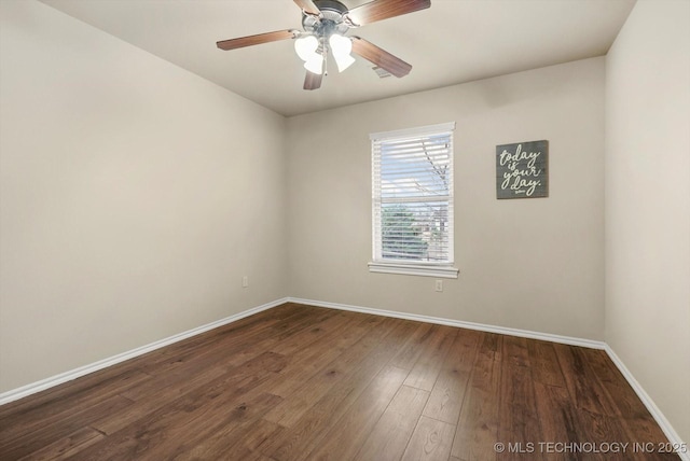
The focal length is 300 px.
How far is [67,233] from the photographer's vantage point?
2.20m

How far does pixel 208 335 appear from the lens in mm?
3096

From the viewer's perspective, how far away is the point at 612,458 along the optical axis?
4.78 ft

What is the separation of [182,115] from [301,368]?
263cm

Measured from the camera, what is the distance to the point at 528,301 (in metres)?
2.99

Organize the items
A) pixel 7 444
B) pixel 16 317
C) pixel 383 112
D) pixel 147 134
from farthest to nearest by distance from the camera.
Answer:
1. pixel 383 112
2. pixel 147 134
3. pixel 16 317
4. pixel 7 444

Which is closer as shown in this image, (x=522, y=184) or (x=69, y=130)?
(x=69, y=130)

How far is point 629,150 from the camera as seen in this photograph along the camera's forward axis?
2.17 metres

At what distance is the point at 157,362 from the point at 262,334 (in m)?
0.93

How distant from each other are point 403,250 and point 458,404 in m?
1.95

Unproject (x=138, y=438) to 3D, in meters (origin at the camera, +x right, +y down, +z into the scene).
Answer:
(-1.11, 1.12, 1.62)

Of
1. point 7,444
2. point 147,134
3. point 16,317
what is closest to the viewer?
point 7,444

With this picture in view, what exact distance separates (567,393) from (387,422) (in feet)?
4.16

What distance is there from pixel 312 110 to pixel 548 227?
3.11m

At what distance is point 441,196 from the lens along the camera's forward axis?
340cm

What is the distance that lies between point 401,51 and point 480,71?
914mm

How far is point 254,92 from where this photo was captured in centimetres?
350

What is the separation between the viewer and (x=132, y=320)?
259 centimetres

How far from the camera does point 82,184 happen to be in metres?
2.28

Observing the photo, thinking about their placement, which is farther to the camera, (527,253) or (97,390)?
(527,253)

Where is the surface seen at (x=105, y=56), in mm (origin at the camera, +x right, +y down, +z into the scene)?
(-1906, -1384, 2391)

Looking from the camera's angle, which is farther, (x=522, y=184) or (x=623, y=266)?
(x=522, y=184)

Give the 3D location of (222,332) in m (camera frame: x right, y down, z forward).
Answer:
(-1.29, 1.08, 3.18)
